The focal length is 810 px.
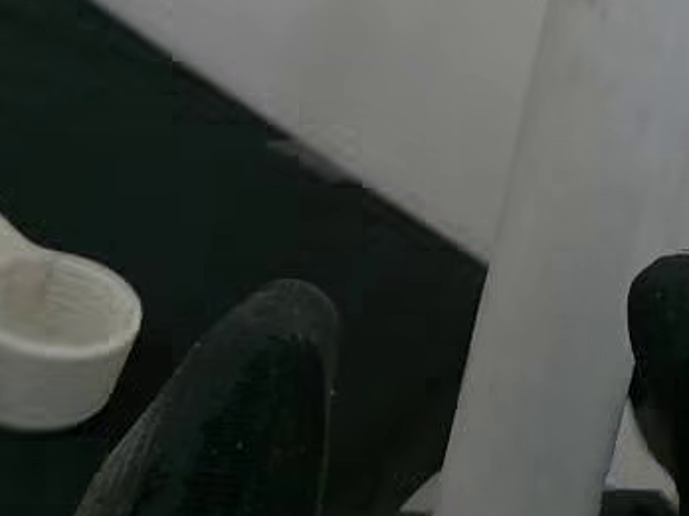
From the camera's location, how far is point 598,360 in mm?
113

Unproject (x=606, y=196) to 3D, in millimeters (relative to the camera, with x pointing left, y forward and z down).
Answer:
(-37, 112, -9)

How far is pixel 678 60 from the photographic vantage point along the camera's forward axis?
109mm

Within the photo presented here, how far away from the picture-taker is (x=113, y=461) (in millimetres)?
75

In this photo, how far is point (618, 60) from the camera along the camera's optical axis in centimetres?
11.0

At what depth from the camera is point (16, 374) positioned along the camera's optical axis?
0.286 meters

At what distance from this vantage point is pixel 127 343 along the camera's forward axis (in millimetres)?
312

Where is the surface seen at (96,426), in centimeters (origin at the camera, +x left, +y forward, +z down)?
(9.2, 31.6, 6.2)

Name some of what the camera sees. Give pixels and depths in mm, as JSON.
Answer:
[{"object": "leg", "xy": [585, 259], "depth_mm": 114}]

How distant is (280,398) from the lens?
0.246 ft

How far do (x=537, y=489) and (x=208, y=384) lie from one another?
6.3 cm

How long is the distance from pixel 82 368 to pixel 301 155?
0.385 m

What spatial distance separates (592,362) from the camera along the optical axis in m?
0.114
